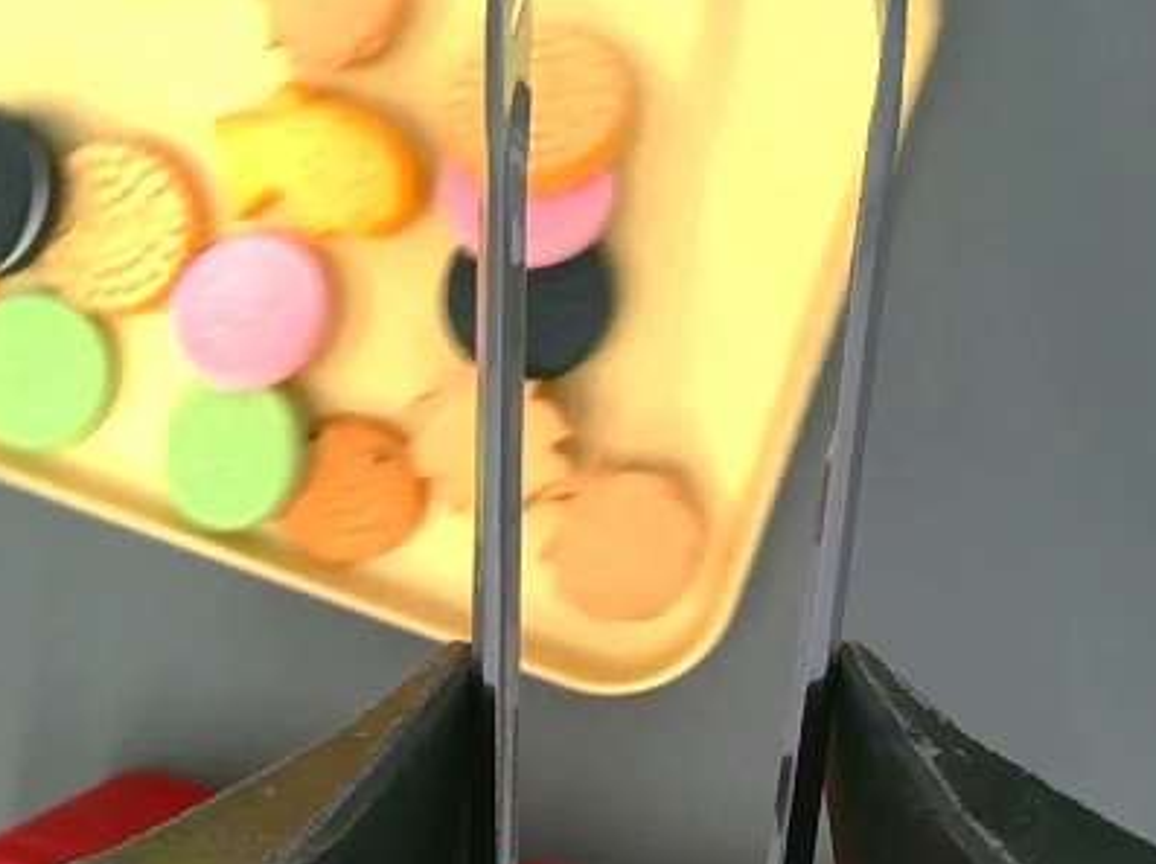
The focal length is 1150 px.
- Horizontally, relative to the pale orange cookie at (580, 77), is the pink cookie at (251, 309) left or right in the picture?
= left
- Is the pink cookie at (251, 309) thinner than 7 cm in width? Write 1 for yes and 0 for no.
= 1
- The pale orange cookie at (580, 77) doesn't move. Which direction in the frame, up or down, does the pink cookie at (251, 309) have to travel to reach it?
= up
